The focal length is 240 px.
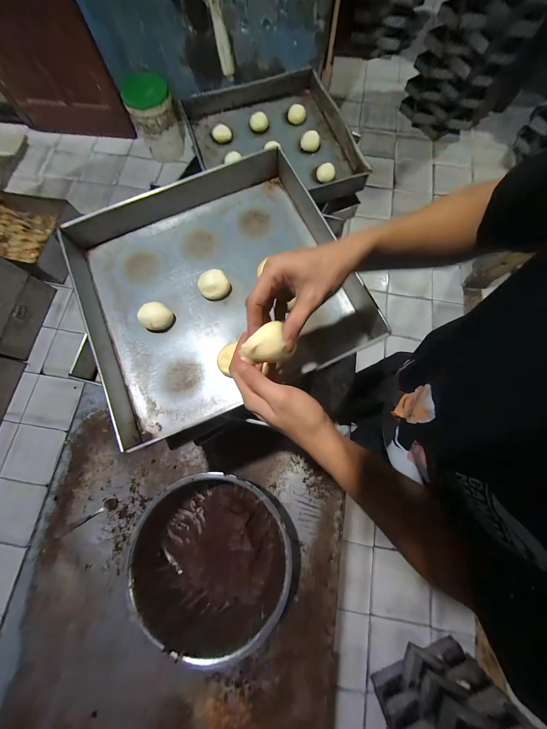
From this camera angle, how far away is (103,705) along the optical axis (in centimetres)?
59.7

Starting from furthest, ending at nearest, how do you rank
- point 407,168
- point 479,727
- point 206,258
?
1. point 407,168
2. point 479,727
3. point 206,258

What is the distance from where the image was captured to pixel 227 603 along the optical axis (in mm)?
591

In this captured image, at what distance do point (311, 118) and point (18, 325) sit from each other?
6.749 feet

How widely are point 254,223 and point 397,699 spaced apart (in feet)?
6.636

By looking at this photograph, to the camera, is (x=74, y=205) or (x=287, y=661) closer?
(x=287, y=661)

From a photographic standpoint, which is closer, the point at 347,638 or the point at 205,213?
the point at 205,213

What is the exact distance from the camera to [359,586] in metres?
1.340

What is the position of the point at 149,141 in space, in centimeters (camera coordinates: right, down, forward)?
(-101.7, -182.9, 199.2)

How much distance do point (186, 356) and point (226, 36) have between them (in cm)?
221.2

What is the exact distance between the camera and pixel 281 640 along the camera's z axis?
24.26 inches

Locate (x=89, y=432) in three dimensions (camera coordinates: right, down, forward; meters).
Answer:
(-0.555, 0.205, 0.732)

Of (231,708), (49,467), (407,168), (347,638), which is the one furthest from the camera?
(407,168)

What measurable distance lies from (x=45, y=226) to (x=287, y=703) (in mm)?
2907

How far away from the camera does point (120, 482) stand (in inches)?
27.27

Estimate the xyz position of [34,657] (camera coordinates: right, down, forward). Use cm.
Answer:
(-60.3, 74.0, 61.3)

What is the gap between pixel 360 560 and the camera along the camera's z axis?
4.639 ft

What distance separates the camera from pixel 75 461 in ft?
2.341

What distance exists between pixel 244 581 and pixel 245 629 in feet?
0.333

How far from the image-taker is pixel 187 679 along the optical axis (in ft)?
2.026

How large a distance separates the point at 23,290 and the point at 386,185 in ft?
9.314

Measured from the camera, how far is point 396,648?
119.6 centimetres

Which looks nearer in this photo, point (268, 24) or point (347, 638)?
point (347, 638)
